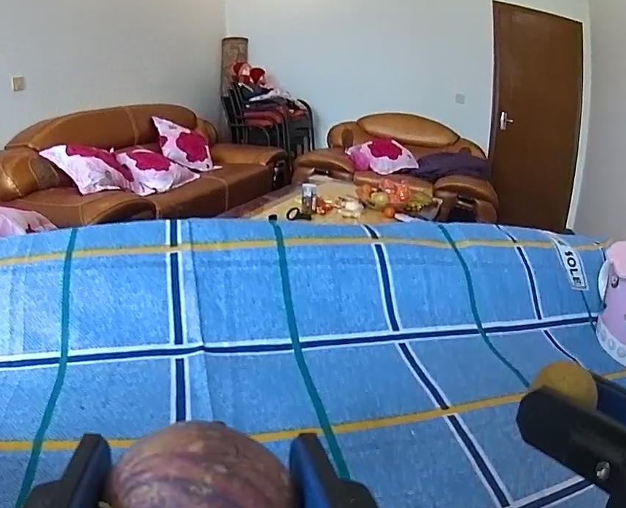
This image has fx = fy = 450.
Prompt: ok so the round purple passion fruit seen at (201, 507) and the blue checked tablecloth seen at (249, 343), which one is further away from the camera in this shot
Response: The blue checked tablecloth

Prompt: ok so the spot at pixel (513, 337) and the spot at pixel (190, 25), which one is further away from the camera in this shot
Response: The spot at pixel (190, 25)

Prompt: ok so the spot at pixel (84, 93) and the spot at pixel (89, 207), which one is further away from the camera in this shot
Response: The spot at pixel (84, 93)

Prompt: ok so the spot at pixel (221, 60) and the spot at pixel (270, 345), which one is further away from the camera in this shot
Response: The spot at pixel (221, 60)

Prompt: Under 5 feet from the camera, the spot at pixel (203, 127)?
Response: No

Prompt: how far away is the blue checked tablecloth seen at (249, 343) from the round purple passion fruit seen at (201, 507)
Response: Roughly 0.7 feet

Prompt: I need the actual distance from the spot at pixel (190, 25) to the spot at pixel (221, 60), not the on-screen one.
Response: Roughly 2.0 feet

